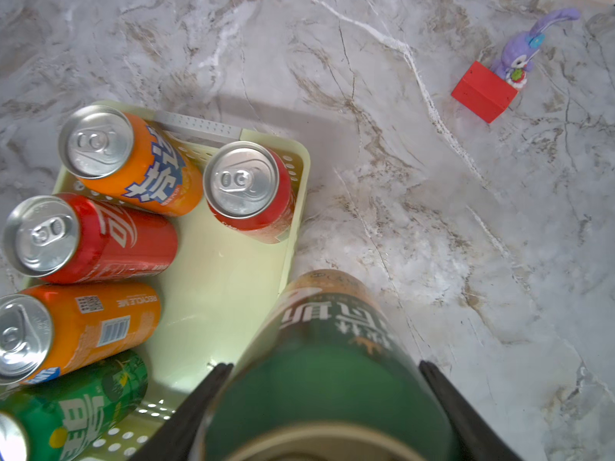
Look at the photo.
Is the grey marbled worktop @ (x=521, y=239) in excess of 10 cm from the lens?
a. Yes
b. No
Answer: a.
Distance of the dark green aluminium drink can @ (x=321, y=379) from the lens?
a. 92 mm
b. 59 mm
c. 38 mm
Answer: b.
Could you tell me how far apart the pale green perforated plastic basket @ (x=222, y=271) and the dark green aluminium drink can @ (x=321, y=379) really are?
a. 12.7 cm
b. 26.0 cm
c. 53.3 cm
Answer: b.
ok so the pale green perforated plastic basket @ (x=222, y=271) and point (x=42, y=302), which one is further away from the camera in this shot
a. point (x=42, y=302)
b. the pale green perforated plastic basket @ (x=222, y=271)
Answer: b.
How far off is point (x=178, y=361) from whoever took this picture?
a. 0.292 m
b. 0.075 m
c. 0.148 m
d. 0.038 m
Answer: a.
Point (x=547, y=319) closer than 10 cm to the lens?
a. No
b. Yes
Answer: a.
